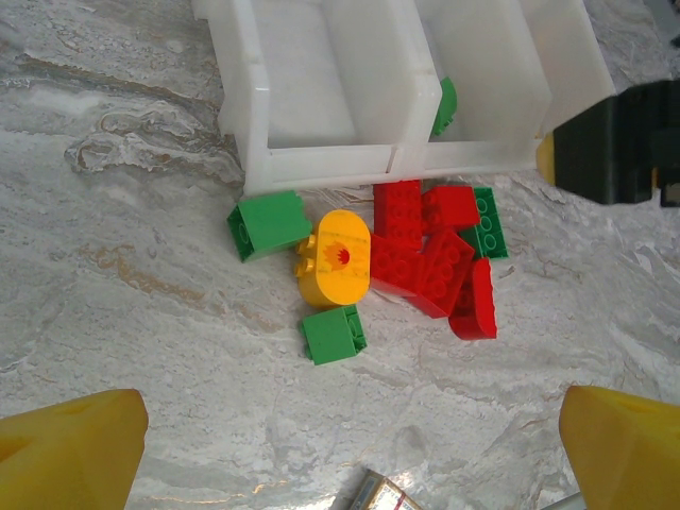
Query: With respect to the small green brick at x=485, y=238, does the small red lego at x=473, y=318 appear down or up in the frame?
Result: down
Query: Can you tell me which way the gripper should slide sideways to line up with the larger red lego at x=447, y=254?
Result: right
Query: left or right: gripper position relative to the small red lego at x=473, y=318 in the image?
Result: left
